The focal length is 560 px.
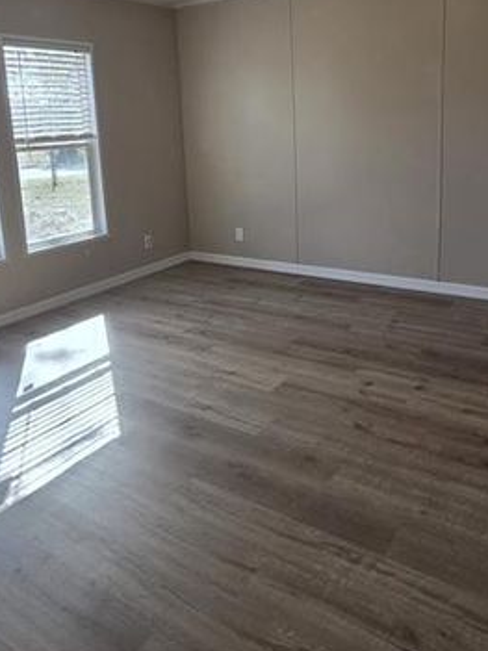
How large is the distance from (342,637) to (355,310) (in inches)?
108

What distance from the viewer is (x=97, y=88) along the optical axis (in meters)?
4.53

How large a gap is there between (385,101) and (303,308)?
1.78 metres

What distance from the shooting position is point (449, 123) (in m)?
4.01

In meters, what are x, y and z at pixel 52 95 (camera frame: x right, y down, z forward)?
(-1.54, -1.87, 4.23)

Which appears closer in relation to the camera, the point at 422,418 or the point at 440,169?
the point at 422,418

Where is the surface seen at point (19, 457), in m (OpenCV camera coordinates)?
(-1.02, 0.56, 2.67)

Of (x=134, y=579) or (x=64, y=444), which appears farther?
(x=64, y=444)

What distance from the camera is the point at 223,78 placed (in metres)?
5.00

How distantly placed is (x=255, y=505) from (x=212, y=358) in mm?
1372

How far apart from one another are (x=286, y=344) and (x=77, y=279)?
2087mm

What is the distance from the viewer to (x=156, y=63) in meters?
5.03

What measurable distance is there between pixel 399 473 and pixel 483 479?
323 mm

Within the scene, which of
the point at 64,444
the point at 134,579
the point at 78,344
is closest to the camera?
the point at 134,579

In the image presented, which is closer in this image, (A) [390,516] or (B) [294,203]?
(A) [390,516]

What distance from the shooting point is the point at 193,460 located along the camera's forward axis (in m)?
2.57

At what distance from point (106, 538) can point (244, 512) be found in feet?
1.65

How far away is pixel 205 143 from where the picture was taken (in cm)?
539

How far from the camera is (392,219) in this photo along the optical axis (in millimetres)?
4534

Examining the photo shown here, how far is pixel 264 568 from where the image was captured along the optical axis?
201 centimetres

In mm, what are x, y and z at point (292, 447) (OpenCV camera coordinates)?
(214, 510, 2629)

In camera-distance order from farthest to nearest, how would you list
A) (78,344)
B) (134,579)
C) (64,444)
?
1. (78,344)
2. (64,444)
3. (134,579)

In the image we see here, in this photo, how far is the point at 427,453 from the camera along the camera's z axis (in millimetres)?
2562
